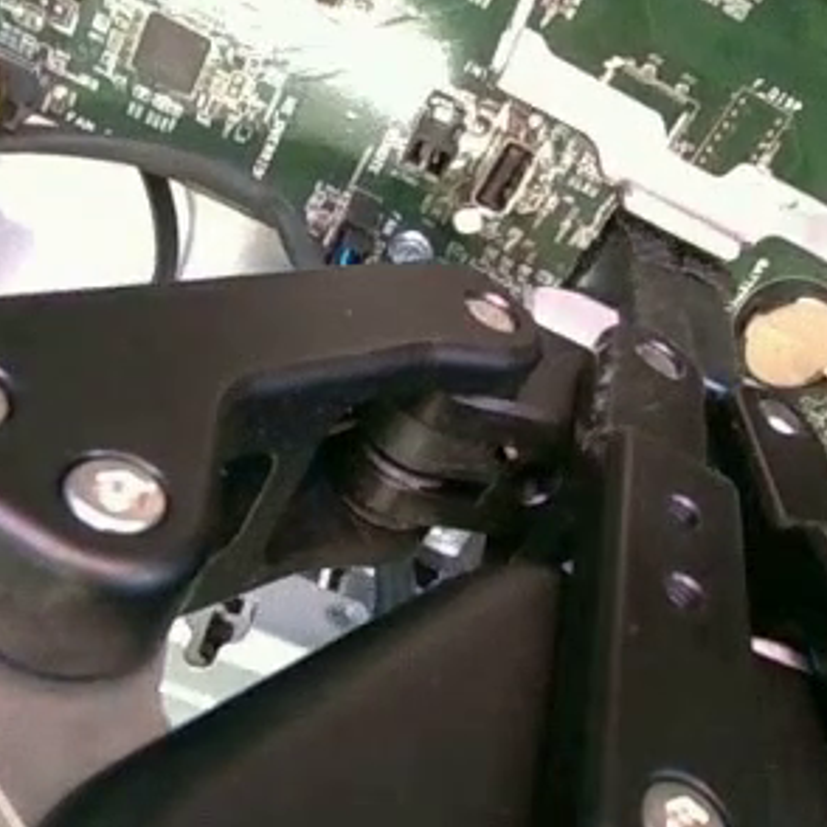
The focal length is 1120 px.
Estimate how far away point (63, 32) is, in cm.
18.6
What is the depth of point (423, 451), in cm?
11.4
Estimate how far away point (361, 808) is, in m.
0.062
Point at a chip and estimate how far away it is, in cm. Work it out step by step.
Position in the image: (172, 52)
Edges: (139, 42), (201, 69)
Apparent size = sqrt((201 - 139)^2 + (69 - 42)^2) = 68 px
Actual size: about 1.1 cm
Distance from the camera = focal length * actual size / apparent size = 1120 * 1.1 / 68 = 18.1 cm
